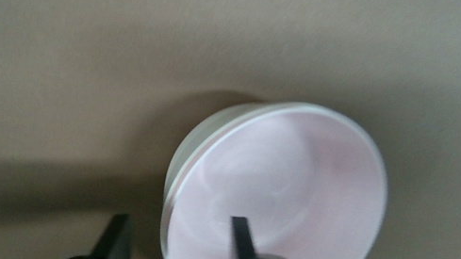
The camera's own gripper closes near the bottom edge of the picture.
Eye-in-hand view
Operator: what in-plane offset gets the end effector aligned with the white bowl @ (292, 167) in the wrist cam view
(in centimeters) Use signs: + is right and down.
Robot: 6.2, -2.6
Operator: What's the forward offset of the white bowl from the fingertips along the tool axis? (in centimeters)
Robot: 5.0
